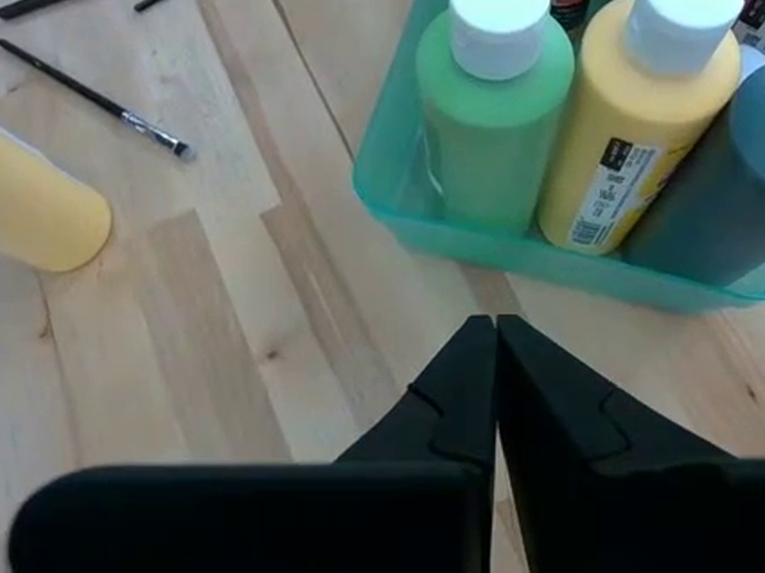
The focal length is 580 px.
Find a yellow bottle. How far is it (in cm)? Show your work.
Position in the image: (658, 72)
Opposite edges: (581, 58), (694, 144)
Span in the image = √((694 - 581)² + (144 - 58)²) = 142 px
Real span ≈ 4.5 cm
Distance from the camera = focal length · real span / span in the image = 580 · 4.5 / 142 = 18.4 cm
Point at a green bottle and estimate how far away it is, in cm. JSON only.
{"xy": [494, 51], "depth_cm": 15.6}
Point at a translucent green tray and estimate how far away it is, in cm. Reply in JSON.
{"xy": [390, 171], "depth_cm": 29.4}
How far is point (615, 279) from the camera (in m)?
0.26
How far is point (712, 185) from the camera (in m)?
0.19
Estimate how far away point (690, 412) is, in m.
0.27
